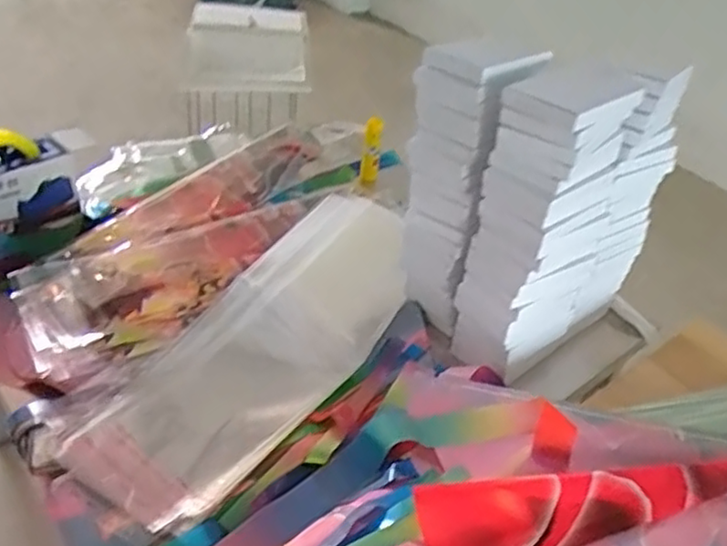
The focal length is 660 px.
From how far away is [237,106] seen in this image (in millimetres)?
1773

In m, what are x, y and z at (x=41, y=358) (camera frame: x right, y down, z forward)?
(-0.349, 0.092, 0.718)

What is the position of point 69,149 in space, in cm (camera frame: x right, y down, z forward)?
(-44.9, -18.9, 101.4)

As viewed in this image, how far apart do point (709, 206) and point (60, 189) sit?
162.6 centimetres

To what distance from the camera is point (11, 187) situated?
37.27 inches

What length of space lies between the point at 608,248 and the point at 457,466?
330 millimetres

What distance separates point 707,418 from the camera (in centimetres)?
73.4

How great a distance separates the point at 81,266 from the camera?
817 millimetres

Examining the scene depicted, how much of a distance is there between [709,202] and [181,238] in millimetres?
1507

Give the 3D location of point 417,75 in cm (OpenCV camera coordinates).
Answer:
(5.8, -21.2, 71.0)

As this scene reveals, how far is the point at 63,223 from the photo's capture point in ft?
3.329

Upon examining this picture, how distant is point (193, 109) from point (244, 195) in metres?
0.889

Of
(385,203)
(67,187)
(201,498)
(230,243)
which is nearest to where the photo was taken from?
(201,498)

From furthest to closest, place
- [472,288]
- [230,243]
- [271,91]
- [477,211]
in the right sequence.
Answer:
[271,91]
[230,243]
[472,288]
[477,211]

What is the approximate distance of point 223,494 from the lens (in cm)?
65.7

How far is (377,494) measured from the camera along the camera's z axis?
0.657 m

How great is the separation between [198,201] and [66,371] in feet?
1.180

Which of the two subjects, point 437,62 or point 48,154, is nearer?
point 437,62

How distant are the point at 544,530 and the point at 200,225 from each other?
603 millimetres

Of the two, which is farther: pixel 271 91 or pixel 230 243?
pixel 271 91

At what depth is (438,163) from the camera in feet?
2.513

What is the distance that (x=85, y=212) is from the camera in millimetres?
1024

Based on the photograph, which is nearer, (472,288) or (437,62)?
(437,62)
